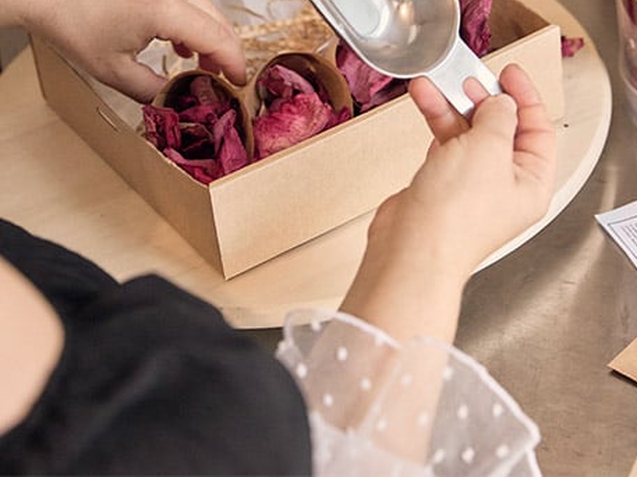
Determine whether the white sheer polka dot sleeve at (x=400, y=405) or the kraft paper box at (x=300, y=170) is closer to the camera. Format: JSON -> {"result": "white sheer polka dot sleeve"}
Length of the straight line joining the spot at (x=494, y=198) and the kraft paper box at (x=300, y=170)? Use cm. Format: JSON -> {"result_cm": 17.6}
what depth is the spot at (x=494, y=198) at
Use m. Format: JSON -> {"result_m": 1.216}
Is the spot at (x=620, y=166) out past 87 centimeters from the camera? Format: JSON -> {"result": true}
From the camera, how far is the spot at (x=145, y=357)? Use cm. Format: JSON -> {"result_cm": 109.2}
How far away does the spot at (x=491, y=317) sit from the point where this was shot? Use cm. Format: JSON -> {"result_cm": 138.8}
